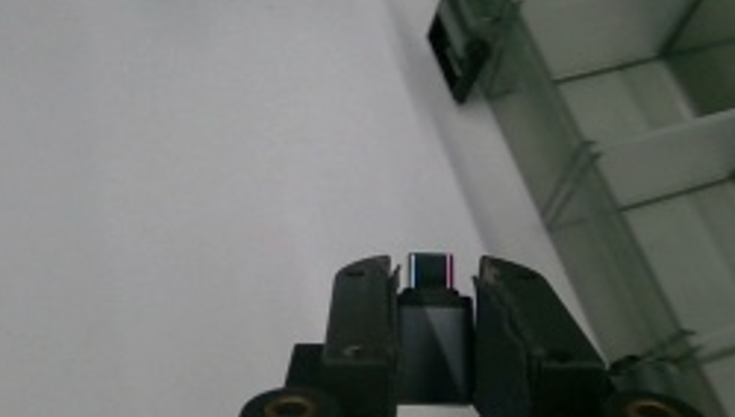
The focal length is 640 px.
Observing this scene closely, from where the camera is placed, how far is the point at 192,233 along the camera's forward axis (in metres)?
0.184

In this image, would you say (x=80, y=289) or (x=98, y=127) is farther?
(x=98, y=127)

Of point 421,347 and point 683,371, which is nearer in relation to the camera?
point 421,347

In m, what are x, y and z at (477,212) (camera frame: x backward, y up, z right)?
(-0.191, -0.002, 0.033)

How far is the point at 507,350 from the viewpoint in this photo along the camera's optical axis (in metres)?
0.076

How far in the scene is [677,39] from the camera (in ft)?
0.678

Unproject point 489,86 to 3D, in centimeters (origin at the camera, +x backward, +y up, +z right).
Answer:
(-20.0, 3.7, 3.8)

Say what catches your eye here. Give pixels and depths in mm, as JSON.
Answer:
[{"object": "small dark block", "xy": [430, 336], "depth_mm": 86}]

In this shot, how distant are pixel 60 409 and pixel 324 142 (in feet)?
0.346

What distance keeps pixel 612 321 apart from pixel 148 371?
4.72 inches

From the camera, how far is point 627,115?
0.208 m

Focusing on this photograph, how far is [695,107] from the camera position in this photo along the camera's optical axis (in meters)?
0.206

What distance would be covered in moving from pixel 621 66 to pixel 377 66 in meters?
0.081

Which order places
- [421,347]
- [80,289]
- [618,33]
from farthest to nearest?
[618,33] → [80,289] → [421,347]

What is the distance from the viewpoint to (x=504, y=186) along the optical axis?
19.5 cm

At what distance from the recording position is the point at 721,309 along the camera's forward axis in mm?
177

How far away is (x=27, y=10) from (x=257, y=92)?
0.086 m

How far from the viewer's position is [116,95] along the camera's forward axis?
0.206 metres
